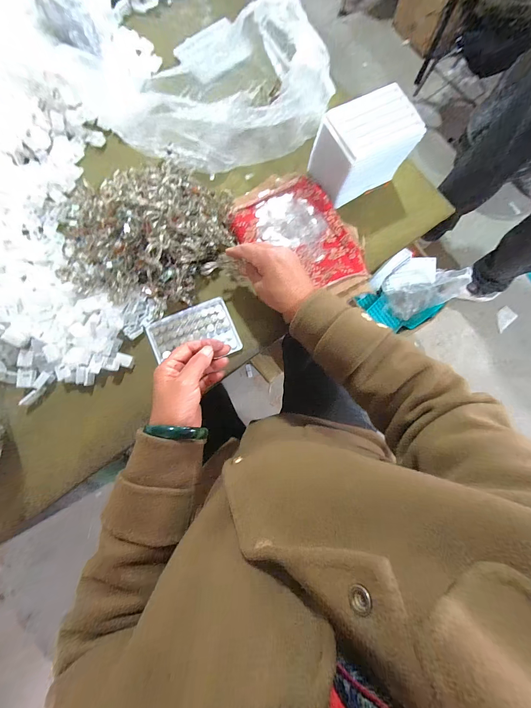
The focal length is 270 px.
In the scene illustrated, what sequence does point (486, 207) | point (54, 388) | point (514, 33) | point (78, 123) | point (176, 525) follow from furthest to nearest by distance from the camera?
1. point (486, 207)
2. point (514, 33)
3. point (78, 123)
4. point (54, 388)
5. point (176, 525)

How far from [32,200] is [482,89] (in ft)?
6.60

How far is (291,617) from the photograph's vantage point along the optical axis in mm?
167

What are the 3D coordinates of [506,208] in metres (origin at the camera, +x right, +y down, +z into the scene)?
(1.213, -0.731, 1.360)

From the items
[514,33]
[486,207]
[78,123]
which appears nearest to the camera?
[78,123]

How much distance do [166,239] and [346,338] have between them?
0.900 ft

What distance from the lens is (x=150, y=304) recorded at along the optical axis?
43.2cm

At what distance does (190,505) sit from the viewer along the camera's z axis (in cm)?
30.6

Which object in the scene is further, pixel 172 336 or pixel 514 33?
pixel 514 33

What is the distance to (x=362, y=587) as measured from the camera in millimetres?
129

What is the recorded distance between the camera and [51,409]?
398 millimetres

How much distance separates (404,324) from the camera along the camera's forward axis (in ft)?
3.04

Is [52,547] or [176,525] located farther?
[52,547]

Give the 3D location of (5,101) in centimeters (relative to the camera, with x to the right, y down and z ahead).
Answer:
(-40.2, -39.0, 41.8)

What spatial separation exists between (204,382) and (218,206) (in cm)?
28.7

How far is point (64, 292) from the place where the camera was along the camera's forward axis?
38.9cm

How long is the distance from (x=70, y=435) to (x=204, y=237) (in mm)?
360

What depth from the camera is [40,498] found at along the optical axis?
1.229ft

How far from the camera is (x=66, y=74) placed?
45.9 centimetres

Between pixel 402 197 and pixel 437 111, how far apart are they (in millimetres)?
1462

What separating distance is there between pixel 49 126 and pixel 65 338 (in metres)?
0.37

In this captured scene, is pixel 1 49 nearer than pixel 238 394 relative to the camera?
Yes

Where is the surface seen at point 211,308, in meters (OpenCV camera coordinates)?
(-0.087, -0.073, 0.437)
